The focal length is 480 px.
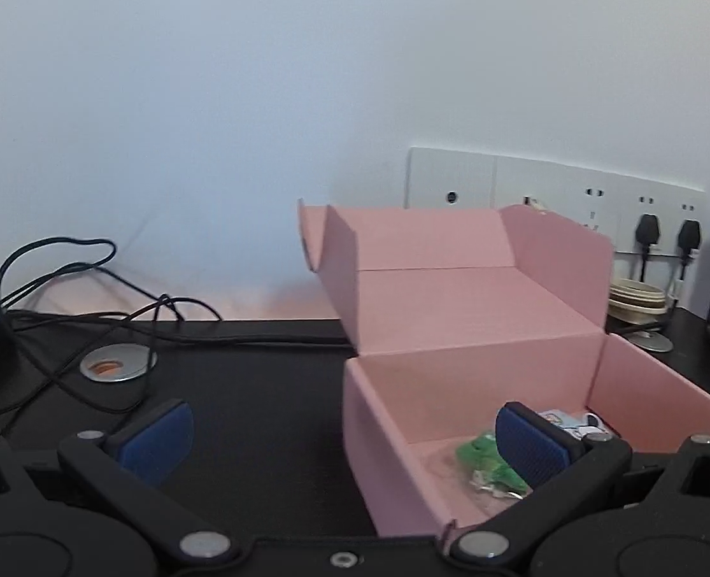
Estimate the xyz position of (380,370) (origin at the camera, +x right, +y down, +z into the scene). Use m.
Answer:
(0.013, 0.040, 0.232)

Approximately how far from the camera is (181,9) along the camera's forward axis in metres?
0.346

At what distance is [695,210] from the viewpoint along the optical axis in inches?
19.54

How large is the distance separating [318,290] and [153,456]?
1.102ft

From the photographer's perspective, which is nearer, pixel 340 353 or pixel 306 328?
pixel 340 353

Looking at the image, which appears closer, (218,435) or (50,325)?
(218,435)

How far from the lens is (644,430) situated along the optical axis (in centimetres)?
22.5

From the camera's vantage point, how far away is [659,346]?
396 millimetres

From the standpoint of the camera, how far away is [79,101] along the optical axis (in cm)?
35.1

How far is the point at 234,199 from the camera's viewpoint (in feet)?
1.325

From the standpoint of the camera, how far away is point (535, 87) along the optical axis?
16.68 inches

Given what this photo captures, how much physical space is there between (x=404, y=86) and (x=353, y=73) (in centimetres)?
4.7

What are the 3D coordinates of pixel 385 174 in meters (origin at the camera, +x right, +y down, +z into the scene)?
(0.028, -0.103, 0.422)

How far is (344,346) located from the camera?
37.7 centimetres

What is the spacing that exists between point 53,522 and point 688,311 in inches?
25.72

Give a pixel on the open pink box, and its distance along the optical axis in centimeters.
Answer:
[388,470], 16.9 centimeters

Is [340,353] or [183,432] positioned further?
[340,353]

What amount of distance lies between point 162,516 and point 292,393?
244 mm

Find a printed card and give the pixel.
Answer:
(575, 421)

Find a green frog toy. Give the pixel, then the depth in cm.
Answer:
(481, 454), 22.8 cm
